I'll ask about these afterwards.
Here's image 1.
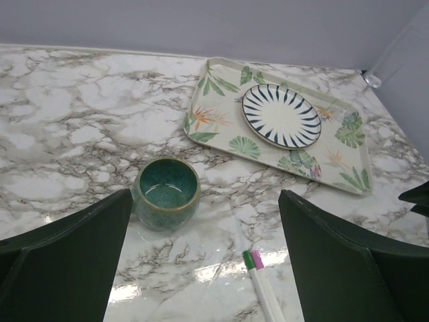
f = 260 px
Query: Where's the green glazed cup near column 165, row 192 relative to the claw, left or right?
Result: left
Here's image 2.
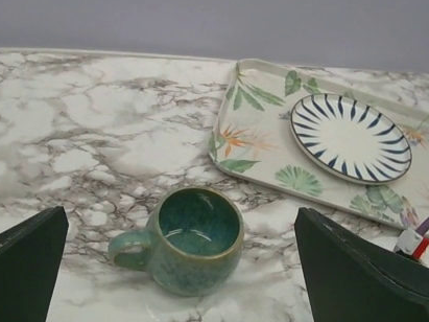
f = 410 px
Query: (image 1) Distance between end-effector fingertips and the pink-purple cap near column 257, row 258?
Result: roughly 32.5cm
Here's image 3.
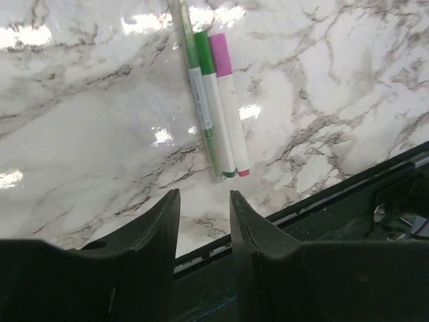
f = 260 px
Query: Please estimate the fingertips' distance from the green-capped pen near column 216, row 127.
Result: roughly 8.8cm
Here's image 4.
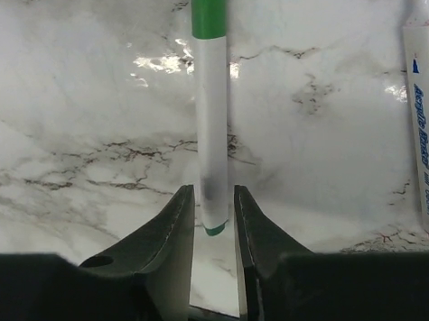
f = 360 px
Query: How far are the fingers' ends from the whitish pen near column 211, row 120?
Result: roughly 3.2cm
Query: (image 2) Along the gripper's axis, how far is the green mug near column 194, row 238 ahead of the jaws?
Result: roughly 16.7cm
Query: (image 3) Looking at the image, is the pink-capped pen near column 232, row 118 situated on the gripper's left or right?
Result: right
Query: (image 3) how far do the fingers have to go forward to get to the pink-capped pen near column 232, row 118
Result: roughly 8.9cm
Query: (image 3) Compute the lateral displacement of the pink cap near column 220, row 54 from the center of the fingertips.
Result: right 1.0cm
